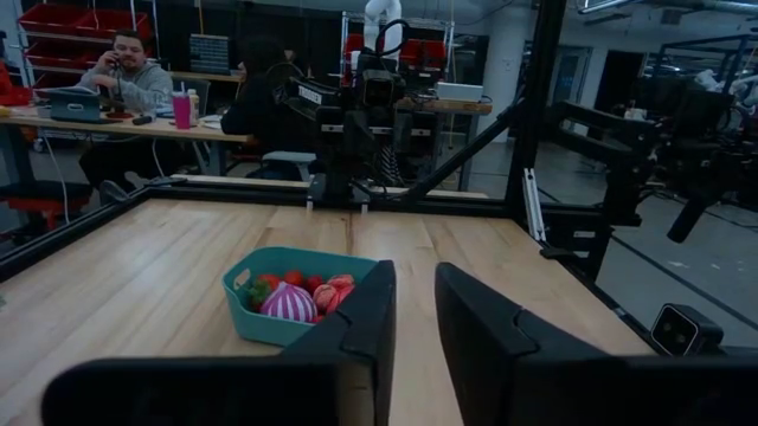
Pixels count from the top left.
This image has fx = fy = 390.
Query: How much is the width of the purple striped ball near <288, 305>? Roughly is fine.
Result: 5 cm
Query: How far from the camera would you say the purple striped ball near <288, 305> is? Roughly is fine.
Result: 37 cm
